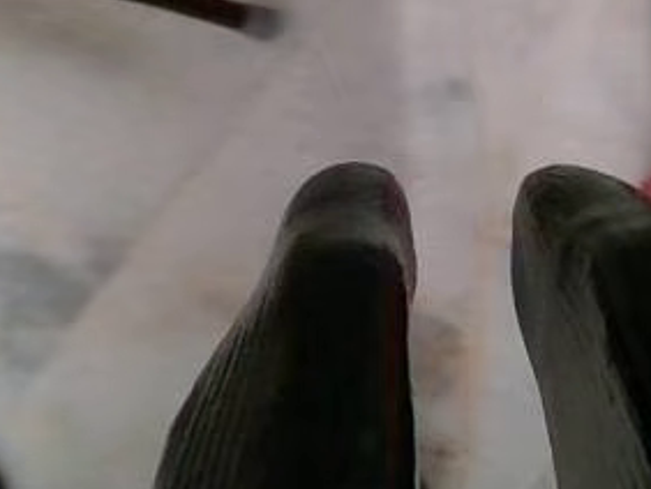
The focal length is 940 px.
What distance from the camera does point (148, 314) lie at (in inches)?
27.32

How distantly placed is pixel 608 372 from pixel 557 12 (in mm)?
678

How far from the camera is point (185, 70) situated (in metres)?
0.724

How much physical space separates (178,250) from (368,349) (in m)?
0.642

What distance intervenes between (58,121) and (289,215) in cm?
67.6

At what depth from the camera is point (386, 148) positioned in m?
0.700

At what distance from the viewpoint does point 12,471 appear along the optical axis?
2.257 feet

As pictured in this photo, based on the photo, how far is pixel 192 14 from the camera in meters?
0.676

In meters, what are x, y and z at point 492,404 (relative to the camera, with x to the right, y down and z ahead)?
(0.118, 0.111, 0.675)

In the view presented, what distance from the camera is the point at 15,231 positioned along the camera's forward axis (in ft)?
2.332

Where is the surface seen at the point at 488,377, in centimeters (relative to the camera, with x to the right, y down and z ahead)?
(11.5, 9.2, 67.7)

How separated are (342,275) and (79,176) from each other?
67.2 cm

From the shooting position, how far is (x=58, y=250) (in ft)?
2.317

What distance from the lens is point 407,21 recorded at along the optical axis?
0.713 meters

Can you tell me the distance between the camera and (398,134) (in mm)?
701

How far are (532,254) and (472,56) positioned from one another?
63.2cm

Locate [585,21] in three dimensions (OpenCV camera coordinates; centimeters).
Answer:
(19.9, -17.1, 69.9)
